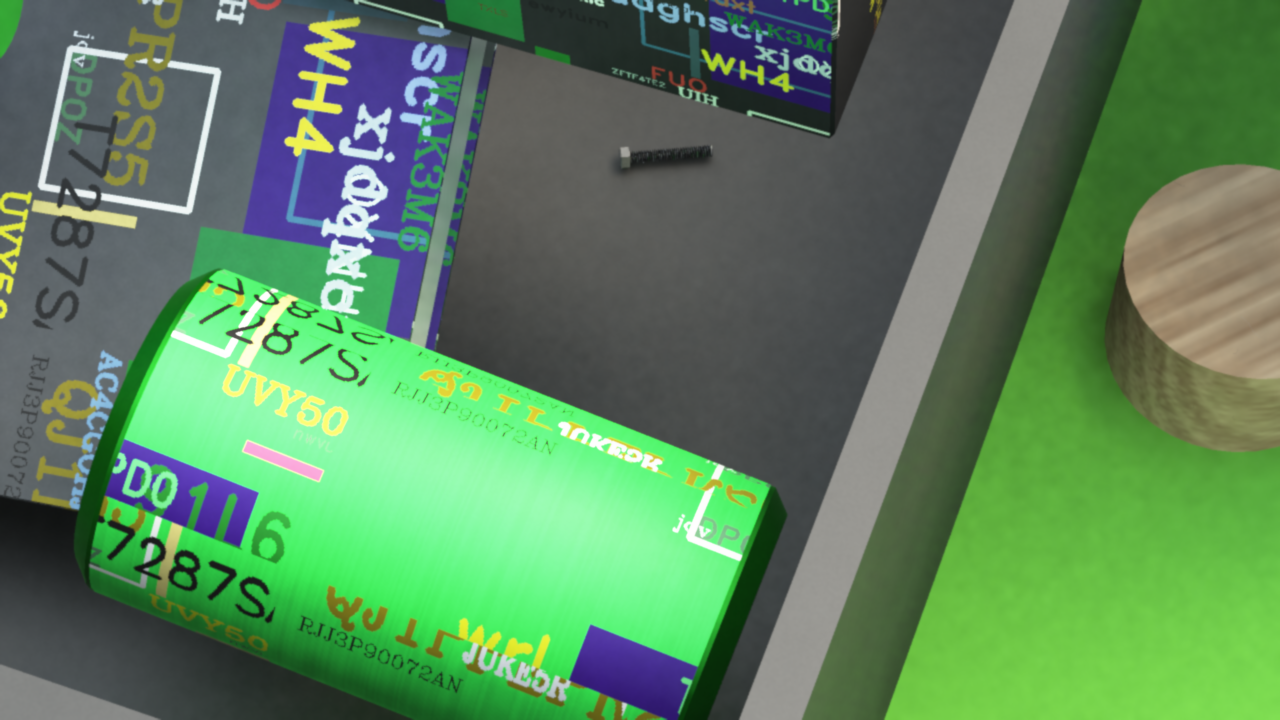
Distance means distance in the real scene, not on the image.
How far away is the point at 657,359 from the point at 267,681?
4.52 inches

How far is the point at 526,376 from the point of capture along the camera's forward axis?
0.772 metres

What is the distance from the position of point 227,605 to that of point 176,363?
46 millimetres

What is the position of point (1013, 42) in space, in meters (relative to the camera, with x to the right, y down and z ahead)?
(0.066, -0.056, 0.615)

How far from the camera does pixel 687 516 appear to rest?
0.635 metres

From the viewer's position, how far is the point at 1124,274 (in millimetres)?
755

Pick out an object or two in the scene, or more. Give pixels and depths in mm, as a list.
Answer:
- can [414, 521]: 629 mm

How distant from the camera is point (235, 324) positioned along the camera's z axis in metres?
0.642

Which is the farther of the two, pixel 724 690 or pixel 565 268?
pixel 565 268

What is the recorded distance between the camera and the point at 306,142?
0.708 m

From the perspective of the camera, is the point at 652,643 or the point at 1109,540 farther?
the point at 1109,540

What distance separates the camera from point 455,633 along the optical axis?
0.630 m

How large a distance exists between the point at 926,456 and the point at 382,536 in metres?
0.099

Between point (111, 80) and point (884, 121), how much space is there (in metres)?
0.189

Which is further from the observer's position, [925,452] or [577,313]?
[577,313]

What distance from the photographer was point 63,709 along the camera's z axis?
545 millimetres

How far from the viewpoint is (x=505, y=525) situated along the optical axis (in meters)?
0.629

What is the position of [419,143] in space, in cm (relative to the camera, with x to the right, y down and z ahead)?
(-4.5, -4.4, 70.2)
